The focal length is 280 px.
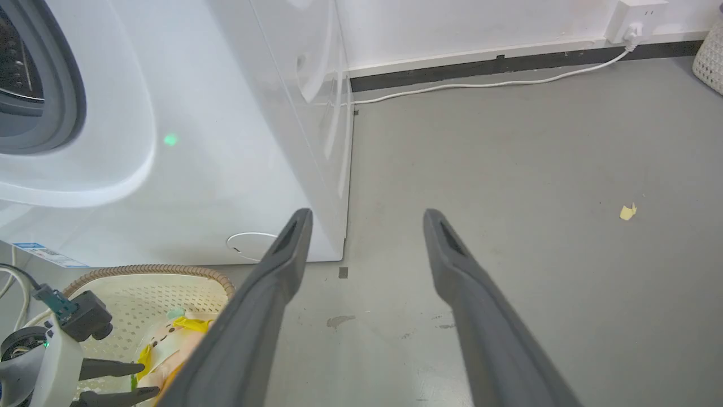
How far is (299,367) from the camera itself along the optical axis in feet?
1.368

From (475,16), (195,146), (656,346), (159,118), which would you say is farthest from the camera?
(475,16)

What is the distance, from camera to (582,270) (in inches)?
16.80

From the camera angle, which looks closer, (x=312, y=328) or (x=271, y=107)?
(x=271, y=107)

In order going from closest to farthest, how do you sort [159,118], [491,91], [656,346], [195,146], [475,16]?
[159,118]
[195,146]
[656,346]
[475,16]
[491,91]

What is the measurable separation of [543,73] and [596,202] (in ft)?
1.270

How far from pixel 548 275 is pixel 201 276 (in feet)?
1.687

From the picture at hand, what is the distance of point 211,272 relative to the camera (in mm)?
353

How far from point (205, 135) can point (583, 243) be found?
56.6 cm

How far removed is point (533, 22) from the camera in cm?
62.6

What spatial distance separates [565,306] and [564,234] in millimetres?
125

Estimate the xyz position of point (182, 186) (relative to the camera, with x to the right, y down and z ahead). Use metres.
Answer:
(-0.200, -0.016, 0.311)

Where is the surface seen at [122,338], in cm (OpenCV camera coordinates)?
(-39.7, 23.2, 44.9)

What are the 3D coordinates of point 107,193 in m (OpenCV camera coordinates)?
(-0.321, -0.010, 0.344)

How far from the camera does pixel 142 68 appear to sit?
19.7 centimetres

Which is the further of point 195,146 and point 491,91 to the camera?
point 491,91

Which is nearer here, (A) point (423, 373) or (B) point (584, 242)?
(A) point (423, 373)

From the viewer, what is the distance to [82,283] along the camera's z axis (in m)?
0.381

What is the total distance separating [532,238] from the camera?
472 millimetres

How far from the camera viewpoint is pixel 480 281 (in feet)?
0.252

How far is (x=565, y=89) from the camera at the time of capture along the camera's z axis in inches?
25.76

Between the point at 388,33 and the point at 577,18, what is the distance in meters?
0.439

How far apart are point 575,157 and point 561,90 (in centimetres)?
22.1
